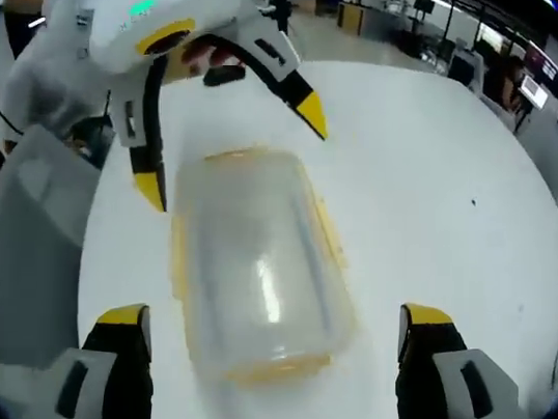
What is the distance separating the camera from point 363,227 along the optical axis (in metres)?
0.234

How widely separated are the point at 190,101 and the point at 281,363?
460 millimetres

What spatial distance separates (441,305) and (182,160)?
15.21 inches

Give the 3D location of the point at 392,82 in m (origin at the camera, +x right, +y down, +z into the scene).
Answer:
(0.302, -0.333, 0.452)

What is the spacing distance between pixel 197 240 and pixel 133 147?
0.409 ft

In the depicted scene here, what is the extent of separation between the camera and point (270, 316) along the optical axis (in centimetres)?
18.6

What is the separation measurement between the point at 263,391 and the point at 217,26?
0.902 feet

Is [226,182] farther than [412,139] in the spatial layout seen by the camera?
No

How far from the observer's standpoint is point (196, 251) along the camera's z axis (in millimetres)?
219

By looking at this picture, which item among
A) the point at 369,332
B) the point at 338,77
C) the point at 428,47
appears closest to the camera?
the point at 369,332

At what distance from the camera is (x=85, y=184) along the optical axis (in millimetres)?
262

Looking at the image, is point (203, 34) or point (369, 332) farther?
point (369, 332)

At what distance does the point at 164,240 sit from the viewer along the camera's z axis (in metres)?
0.225

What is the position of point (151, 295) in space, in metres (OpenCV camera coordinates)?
(-0.133, 0.091, 0.191)

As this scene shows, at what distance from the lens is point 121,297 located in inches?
7.32

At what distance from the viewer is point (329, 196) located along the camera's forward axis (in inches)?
10.09

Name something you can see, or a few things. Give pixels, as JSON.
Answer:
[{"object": "clear plastic food container", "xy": [253, 260]}, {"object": "grey mesh chair", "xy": [26, 251]}]

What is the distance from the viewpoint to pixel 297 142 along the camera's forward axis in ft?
1.005
